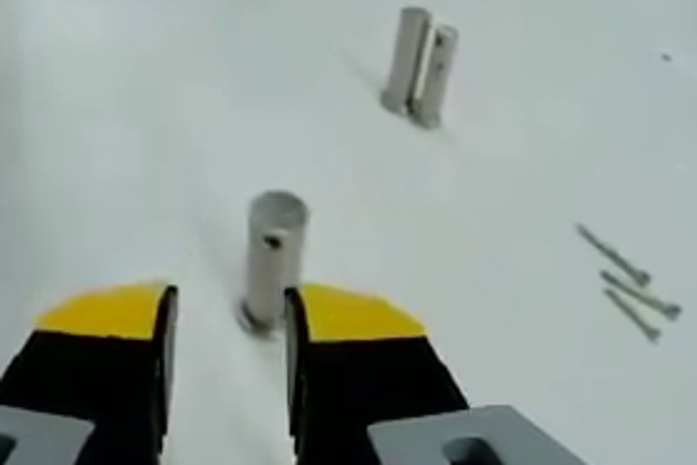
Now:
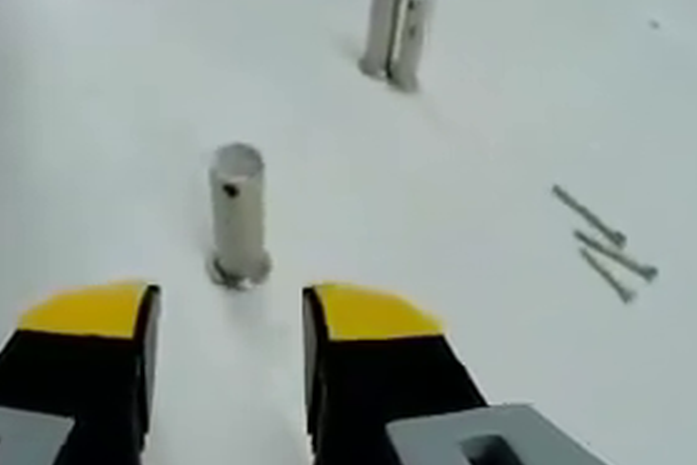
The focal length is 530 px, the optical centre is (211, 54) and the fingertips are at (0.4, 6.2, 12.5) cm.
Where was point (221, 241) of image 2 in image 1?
[253, 288]
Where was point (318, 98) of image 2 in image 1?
[341, 133]
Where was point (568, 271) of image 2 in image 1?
[594, 310]
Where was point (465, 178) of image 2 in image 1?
[492, 217]
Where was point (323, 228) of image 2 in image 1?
[352, 270]
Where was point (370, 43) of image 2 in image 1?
[393, 78]
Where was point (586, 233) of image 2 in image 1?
[611, 272]
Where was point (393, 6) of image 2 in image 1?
[419, 40]
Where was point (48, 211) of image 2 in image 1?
[59, 241]
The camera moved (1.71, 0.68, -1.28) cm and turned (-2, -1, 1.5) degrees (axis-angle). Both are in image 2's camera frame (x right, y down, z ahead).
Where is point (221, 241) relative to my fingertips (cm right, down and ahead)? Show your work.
In image 1: (253, 288)
Lens distortion: too large to triangulate
Depth ≈ 19.6 cm
Right of the camera ≈ 0.4 cm
Down from the camera ≈ 7.2 cm
Offset = (right, down, depth) − fingertips = (0.4, 7.2, 19.6) − (0.4, 6.2, 12.5) = (0.0, 1.0, 7.1) cm
Between the fingers? no
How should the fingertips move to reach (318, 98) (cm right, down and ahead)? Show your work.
In image 1: (341, 133)
Lens distortion: small
With the camera's turn undone = (341, 133) rotated by (2, 1, -1.5) degrees = (352, 111)
Disparity in x = 352 − 318 = 34 px
Pixels from centre = 352 − 211 = 141 px
Depth = (focal length × move right − pixels from centre × move ahead) / disparity = (530 × 1.71 − 141 × (-1.28)) / 34 = (906.3 − (-180.48)) / 34 = 1086.78 / 34 = 32.0 cm
Right of the camera = (x − centre x) × depth / focal length = (318 − 211) × 32.0 / 530 = 6.5 cm
Down from the camera = (y − centre y) × depth / focal length = (98 − 54) × 32.0 / 530 = 2.7 cm
Offset = (right, down, depth) − fingertips = (6.5, 2.7, 32.0) − (0.4, 6.2, 12.5) = (6.1, -3.5, 19.5) cm
Between the fingers? no
